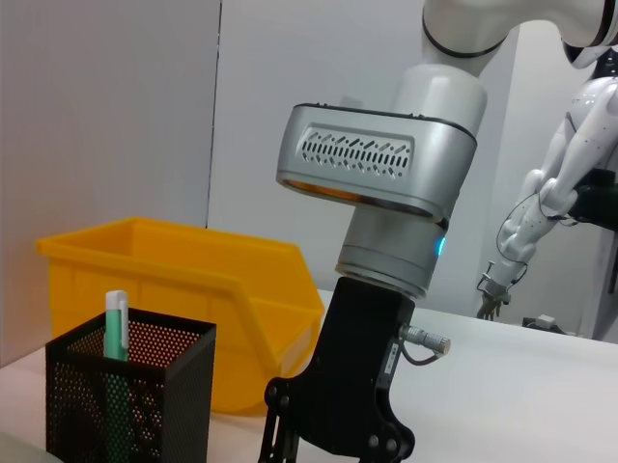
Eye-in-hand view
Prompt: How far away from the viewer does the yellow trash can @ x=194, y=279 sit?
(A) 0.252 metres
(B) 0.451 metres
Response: B

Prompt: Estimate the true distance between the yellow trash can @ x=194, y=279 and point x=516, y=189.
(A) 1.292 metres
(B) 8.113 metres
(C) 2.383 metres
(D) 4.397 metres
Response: C

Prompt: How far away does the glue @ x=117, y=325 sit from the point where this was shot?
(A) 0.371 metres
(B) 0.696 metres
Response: A

